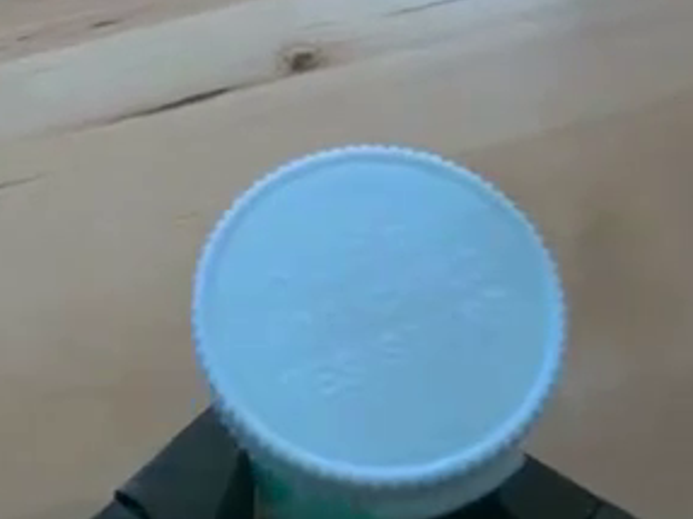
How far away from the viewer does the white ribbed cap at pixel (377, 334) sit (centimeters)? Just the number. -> 5.8
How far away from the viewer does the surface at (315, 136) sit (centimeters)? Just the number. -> 13.7
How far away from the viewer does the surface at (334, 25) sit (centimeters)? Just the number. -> 14.7
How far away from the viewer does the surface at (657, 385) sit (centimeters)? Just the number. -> 11.4
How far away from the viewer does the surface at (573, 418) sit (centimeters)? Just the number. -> 11.3
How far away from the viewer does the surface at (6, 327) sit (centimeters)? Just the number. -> 12.6
